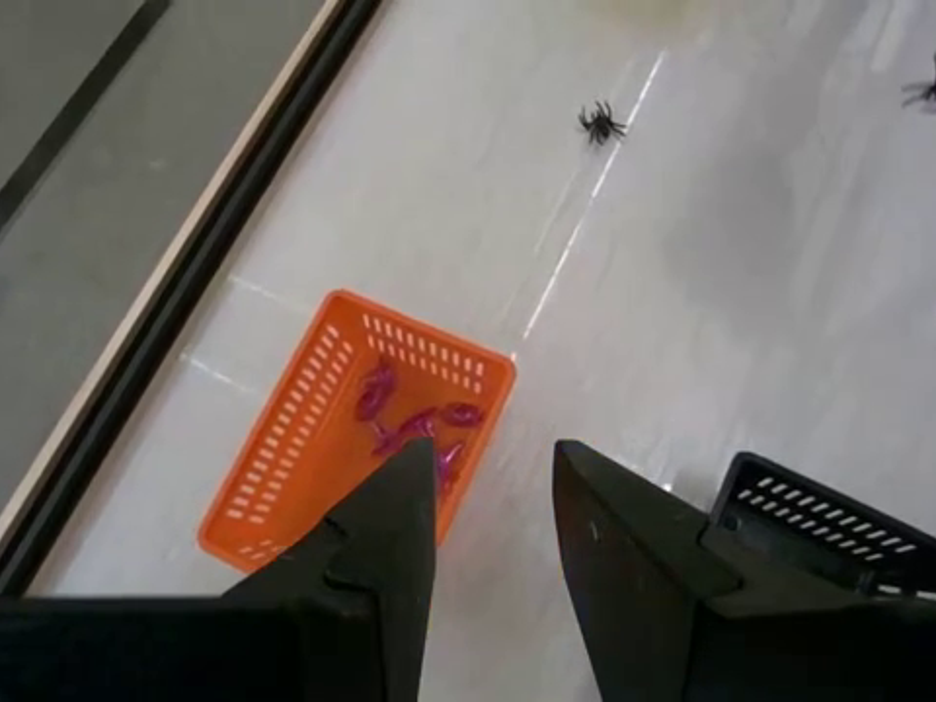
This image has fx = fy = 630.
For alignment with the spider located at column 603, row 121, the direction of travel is right.
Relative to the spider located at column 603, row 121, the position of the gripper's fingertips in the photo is lower.
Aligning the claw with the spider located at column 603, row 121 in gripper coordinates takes 4.0 in to the right and 2.4 in up.
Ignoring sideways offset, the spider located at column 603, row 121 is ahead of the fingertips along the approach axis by 14.4 in.
